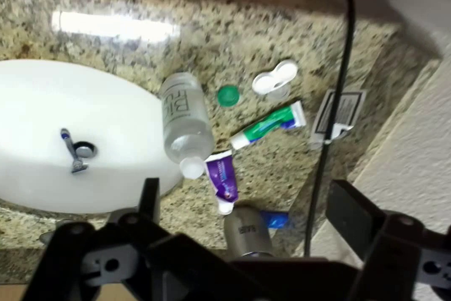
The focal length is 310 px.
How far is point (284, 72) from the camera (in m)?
0.416
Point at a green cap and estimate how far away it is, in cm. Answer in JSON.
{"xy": [228, 96], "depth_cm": 44.0}
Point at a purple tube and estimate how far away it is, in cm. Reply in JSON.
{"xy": [223, 175], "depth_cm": 52.4}
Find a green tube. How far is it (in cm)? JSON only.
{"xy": [263, 127], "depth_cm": 46.8}
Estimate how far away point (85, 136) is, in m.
0.483
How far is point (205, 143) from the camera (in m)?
0.328
